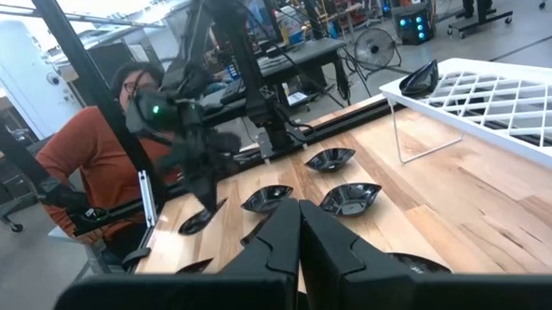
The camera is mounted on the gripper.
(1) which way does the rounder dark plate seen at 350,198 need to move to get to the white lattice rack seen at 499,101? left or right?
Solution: right
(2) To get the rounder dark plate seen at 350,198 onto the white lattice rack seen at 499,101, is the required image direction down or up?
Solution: up
